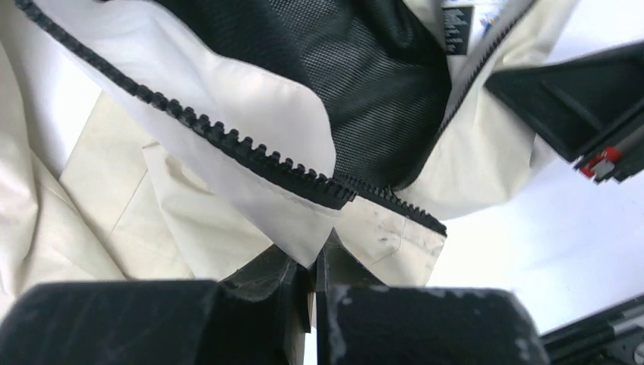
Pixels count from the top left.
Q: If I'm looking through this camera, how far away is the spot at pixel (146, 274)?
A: Approx. 265 millimetres.
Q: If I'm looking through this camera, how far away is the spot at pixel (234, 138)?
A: Approx. 112 millimetres.
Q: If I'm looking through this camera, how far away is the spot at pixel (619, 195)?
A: Approx. 415 millimetres.
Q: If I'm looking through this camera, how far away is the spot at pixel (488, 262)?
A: Approx. 373 millimetres.
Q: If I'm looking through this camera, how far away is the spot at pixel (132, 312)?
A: Approx. 32 millimetres.
